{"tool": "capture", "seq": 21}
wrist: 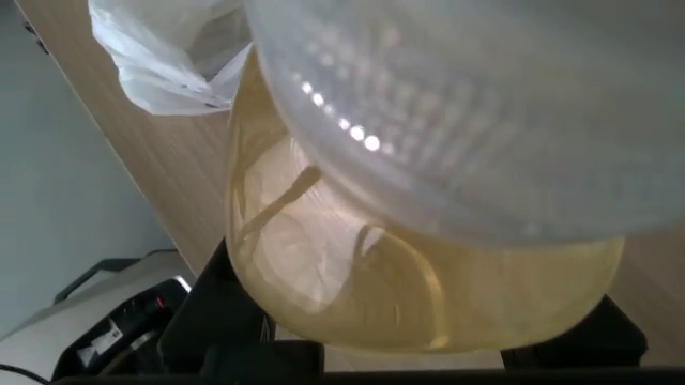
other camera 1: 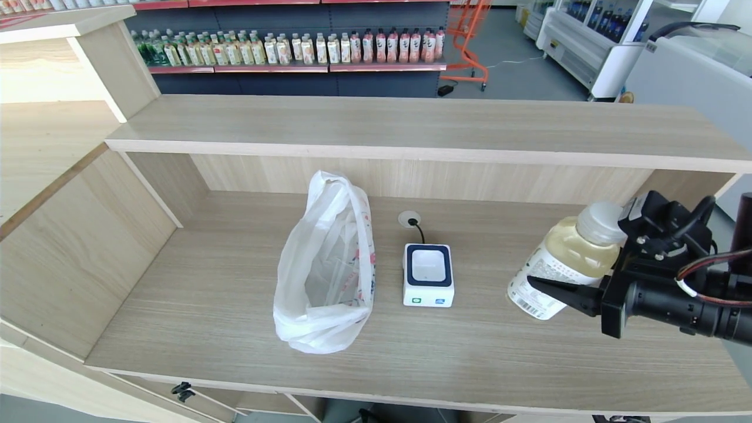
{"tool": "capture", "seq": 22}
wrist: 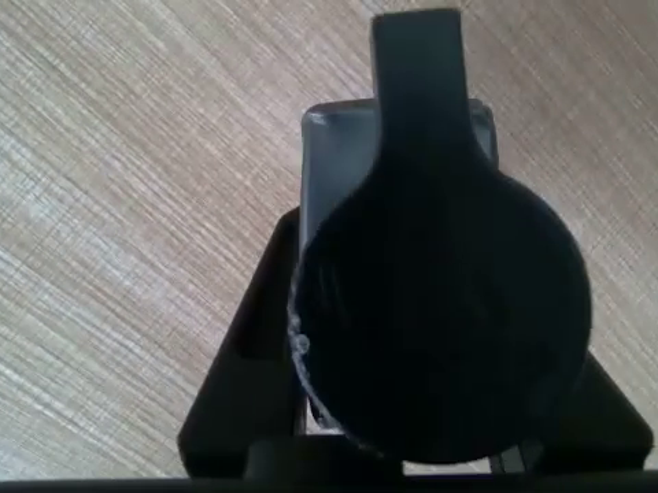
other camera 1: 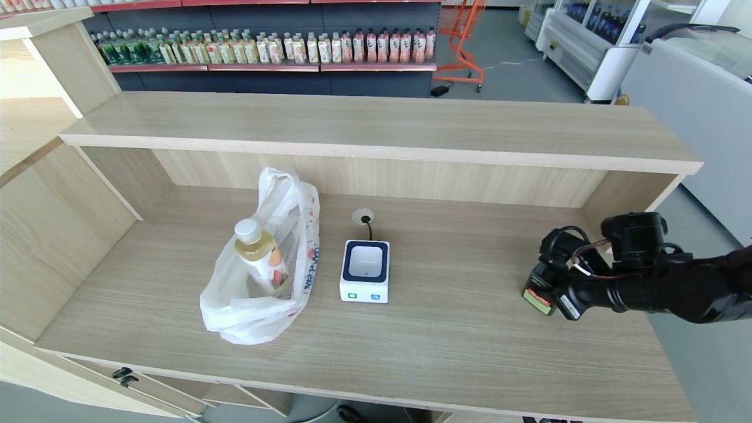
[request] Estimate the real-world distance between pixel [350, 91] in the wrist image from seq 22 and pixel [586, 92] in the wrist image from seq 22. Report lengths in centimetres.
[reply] 10.8 centimeters
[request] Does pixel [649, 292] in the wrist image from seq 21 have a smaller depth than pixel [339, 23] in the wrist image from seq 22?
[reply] no
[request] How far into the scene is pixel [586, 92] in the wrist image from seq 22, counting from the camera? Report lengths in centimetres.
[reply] 19.6 centimeters
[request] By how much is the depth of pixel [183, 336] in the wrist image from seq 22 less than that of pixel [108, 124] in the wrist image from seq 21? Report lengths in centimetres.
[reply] 20.5 centimeters
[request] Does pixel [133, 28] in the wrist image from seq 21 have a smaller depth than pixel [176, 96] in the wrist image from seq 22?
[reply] no
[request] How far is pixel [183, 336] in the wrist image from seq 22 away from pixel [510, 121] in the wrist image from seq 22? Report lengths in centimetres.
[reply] 16.6 centimeters
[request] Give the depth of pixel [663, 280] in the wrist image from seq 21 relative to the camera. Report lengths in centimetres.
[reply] 37.8 centimeters
